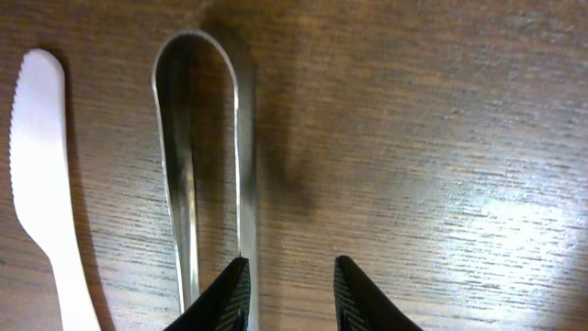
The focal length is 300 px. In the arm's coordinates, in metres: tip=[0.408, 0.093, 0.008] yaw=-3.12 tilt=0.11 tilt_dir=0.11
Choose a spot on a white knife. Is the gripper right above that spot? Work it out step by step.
White knife: pixel (39, 177)
Spot straight below the gripper: (298, 232)
Gap right in the picture: about -0.095 m
Gap up in the picture: about 0.020 m
Picture right, in the arm's axes = (cos(yaw), sin(yaw)) = (cos(-3.12), sin(-3.12)) = (-1.000, -0.022)
Picture up, in the arm's axes = (-sin(yaw), cos(yaw)) = (0.022, -1.000)
Move = gap right * picture right + gap up * picture up = -0.095 * (-1.000, -0.022) + 0.020 * (0.022, -1.000) = (0.095, -0.018) m
Target = tip + move = (0.408, 0.093) + (0.095, -0.018) = (0.503, 0.075) m
Distance to move = sqrt(0.095^2 + (-0.018)^2) = 0.097 m
Lined up (within 0.02 m)? 0.097 >= 0.02, so no
